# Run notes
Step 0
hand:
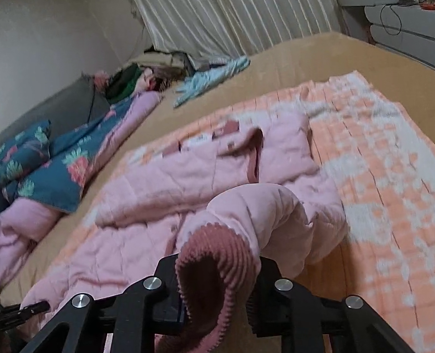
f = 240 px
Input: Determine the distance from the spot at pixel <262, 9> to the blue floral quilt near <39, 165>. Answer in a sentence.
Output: The distance from the spot at pixel <262, 9> to the blue floral quilt near <39, 165> is 2607 mm.
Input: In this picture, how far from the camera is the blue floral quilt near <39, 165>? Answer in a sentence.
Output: In camera coordinates, the blue floral quilt near <39, 165> has a depth of 933 mm.
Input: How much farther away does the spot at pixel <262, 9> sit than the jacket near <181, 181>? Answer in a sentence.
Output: From the camera, the spot at pixel <262, 9> is more distant than the jacket near <181, 181> by 1709 mm.
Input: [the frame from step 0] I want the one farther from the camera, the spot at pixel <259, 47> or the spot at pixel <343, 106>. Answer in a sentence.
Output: As for the spot at pixel <259, 47> and the spot at pixel <343, 106>, the farther away is the spot at pixel <259, 47>.
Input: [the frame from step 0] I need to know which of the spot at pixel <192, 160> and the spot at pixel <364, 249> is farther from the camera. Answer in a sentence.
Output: From the camera's viewpoint, the farther of the spot at pixel <192, 160> and the spot at pixel <364, 249> is the spot at pixel <192, 160>.
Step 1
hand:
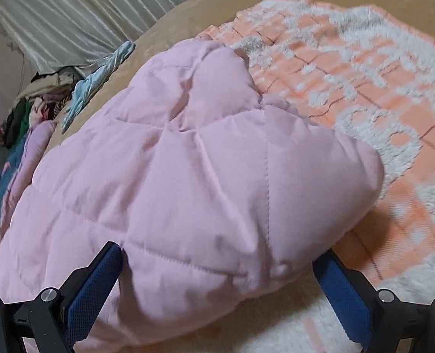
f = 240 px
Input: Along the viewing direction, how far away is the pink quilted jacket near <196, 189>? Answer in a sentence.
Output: The pink quilted jacket near <196, 189> lies at roughly 96 mm from the camera.
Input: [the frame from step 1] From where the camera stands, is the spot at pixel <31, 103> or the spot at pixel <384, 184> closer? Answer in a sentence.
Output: Between the spot at pixel <31, 103> and the spot at pixel <384, 184>, the one closer to the camera is the spot at pixel <384, 184>.
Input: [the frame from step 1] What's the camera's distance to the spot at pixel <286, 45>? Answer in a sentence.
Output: By my estimate, the spot at pixel <286, 45> is 249 mm from the camera.
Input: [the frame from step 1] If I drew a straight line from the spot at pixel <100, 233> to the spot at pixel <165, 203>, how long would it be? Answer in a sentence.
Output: The actual distance between the spot at pixel <100, 233> and the spot at pixel <165, 203> is close to 44 mm.
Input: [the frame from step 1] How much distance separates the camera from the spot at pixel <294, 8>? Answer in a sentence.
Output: The estimated depth of the spot at pixel <294, 8> from the camera is 313 mm.
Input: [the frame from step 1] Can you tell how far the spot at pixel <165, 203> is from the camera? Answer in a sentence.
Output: The spot at pixel <165, 203> appears at a camera distance of 100 mm.
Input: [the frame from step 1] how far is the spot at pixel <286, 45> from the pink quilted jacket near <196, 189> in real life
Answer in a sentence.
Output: Between the pink quilted jacket near <196, 189> and the spot at pixel <286, 45>, the distance is 244 mm.
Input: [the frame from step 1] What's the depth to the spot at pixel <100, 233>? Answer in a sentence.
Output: The camera sees the spot at pixel <100, 233> at a depth of 110 mm.
